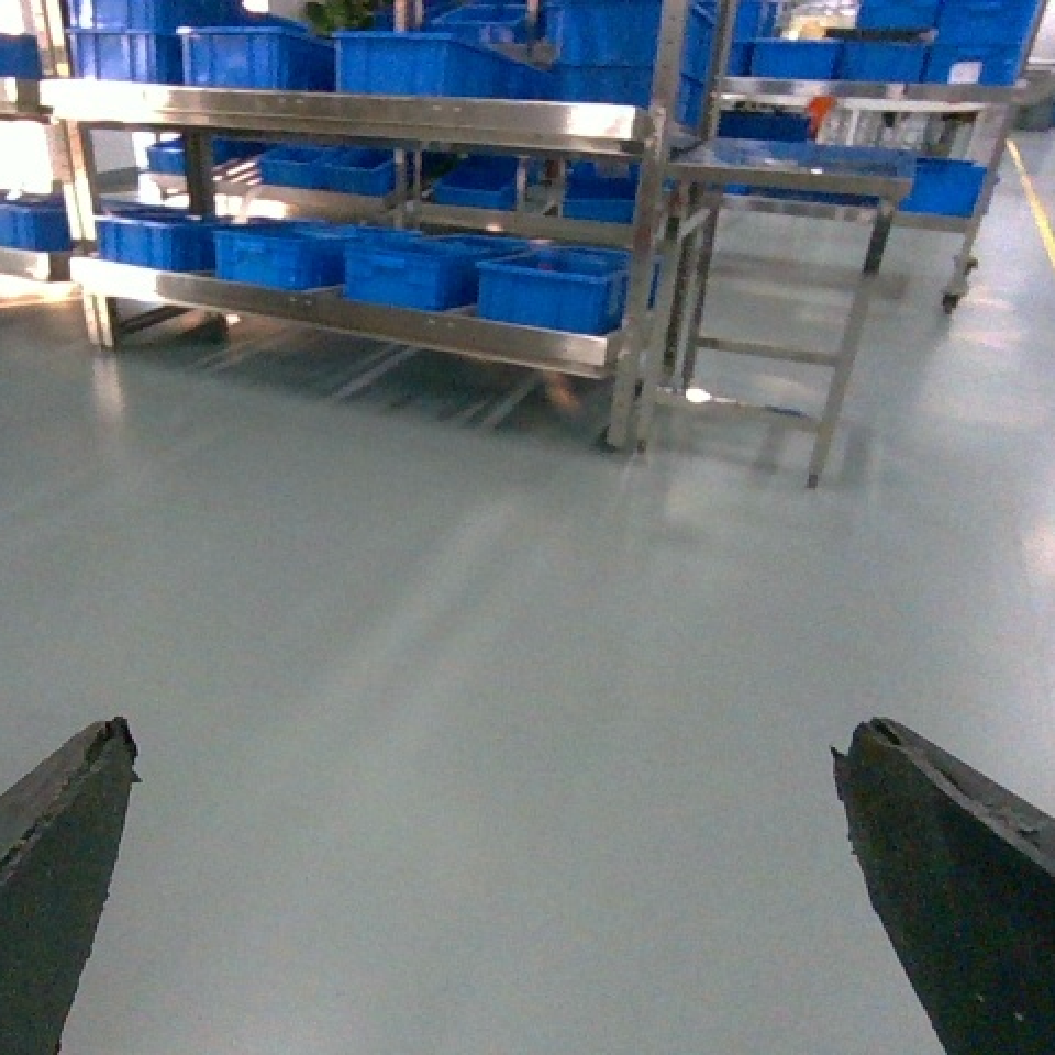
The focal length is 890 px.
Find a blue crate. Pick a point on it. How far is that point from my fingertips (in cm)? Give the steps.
Where the fingertips would meet: at (480, 747), depth ≈ 10.1 cm
Blue crate: at (570, 291), depth ≈ 230.0 cm
Ahead = object depth - fingertip depth = 230.0 - 10.1 = 219.9 cm
Right of the fingertips ≈ 42.9 cm
Down from the fingertips ≈ -69.1 cm
Distance = √(ahead² + right² + down²) = √(219.9² + 42.9² + (-69.1)²) = 234.5 cm
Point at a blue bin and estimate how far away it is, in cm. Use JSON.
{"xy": [146, 56], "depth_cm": 256.7}
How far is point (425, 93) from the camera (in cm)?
226.0
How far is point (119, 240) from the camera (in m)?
2.899
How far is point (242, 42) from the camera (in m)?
2.420
